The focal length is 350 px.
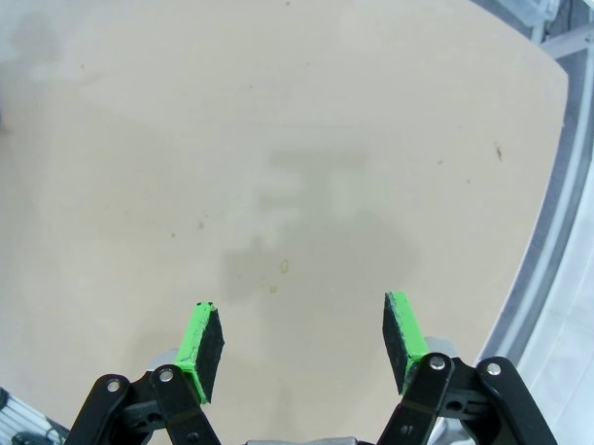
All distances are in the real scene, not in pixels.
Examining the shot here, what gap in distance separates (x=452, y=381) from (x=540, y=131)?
33.3 cm

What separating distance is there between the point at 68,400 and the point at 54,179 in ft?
0.801

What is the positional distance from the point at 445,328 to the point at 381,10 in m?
0.315

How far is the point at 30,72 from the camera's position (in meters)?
0.258

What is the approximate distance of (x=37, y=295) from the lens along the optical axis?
28.4 centimetres

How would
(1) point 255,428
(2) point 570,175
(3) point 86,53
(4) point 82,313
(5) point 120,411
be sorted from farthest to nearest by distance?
1. (2) point 570,175
2. (1) point 255,428
3. (4) point 82,313
4. (3) point 86,53
5. (5) point 120,411

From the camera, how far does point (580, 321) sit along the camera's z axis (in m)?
0.848

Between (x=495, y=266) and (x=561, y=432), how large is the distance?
0.968 metres

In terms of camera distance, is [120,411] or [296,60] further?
[296,60]

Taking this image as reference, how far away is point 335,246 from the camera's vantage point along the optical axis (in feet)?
0.991

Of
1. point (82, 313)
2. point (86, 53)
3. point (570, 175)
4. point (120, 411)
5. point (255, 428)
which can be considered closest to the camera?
point (120, 411)

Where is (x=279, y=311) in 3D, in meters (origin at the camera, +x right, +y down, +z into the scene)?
(-0.016, 0.079, 0.305)

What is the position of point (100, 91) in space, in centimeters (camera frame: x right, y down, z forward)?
(-17.7, -11.9, 26.8)

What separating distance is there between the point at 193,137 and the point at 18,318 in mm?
275

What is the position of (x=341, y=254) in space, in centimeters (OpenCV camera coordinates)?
(3.9, 2.7, 30.3)

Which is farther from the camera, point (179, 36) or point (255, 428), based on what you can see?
point (255, 428)

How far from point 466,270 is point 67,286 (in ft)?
1.278

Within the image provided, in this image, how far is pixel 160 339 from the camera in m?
0.300

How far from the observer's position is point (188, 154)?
283 mm

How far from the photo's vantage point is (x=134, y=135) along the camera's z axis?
0.276 m

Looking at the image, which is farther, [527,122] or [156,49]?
[527,122]

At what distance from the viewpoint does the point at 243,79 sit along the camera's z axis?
27.8cm

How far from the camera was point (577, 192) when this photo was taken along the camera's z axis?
1.062 m
